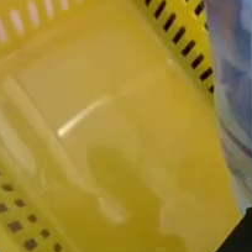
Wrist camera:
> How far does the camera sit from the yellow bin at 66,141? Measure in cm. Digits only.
17.8
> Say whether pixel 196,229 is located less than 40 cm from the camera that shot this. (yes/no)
yes
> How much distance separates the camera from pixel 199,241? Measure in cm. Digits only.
17.2
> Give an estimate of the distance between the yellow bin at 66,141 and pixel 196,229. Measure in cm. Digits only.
6.7
